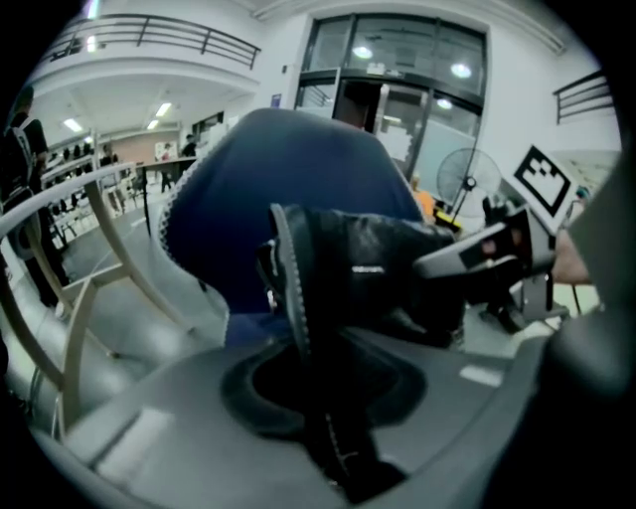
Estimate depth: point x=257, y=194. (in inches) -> 7.4
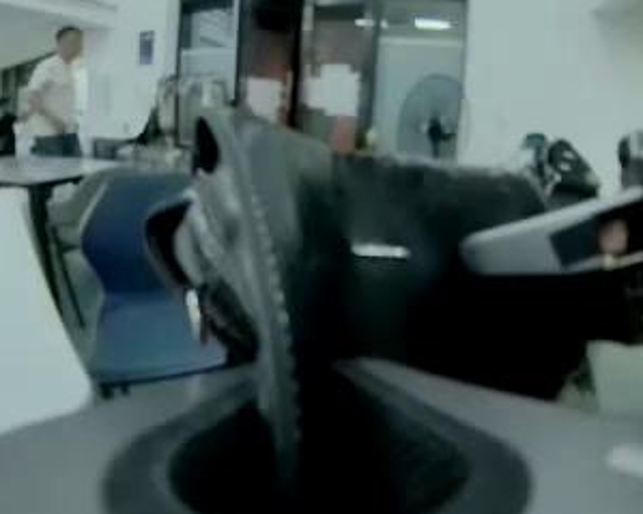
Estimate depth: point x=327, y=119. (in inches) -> 129.6
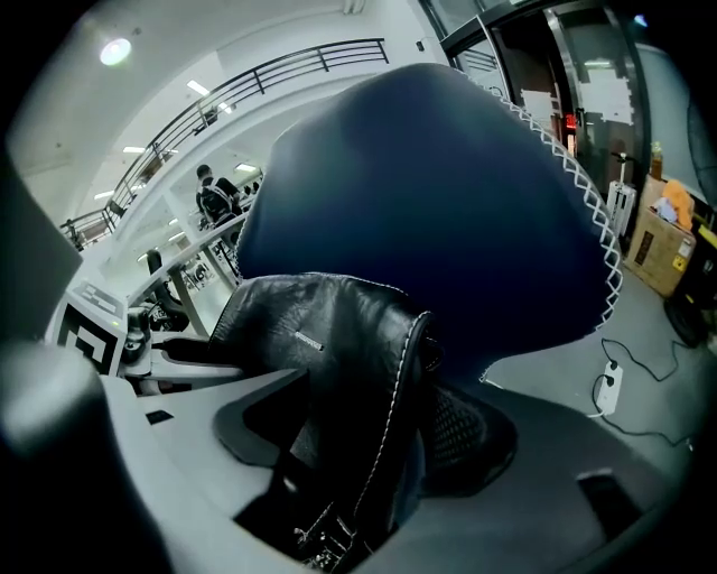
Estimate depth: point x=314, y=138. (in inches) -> 5.9
